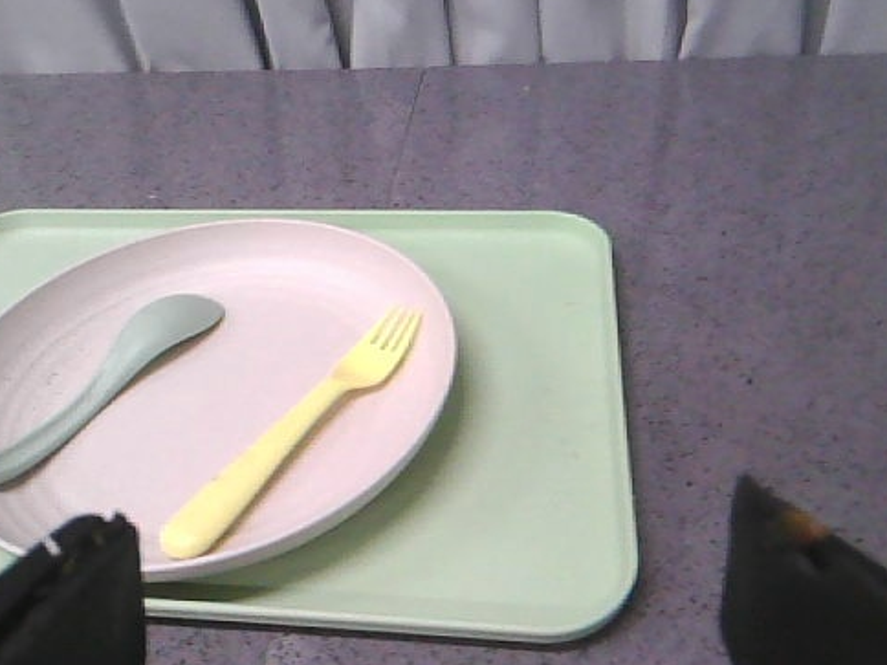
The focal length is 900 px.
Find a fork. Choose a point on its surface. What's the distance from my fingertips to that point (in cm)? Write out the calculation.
Where the fingertips would meet: pixel (431, 572), depth ≈ 11.7 cm
Fork: pixel (374, 356), depth ≈ 42.4 cm
Ahead = object depth - fingertip depth = 42.4 - 11.7 = 30.7 cm
Right of the fingertips ≈ -1.9 cm
Down from the fingertips ≈ -1.7 cm
Straight-line distance = √(ahead² + right² + down²) = √(30.7² + (-1.9)² + (-1.7)²) = 30.8 cm
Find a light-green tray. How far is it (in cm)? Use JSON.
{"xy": [501, 537], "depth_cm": 34.6}
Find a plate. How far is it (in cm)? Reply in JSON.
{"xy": [301, 286], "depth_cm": 47.3}
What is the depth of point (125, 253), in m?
0.473
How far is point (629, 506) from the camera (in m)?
0.340
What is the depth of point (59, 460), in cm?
39.2
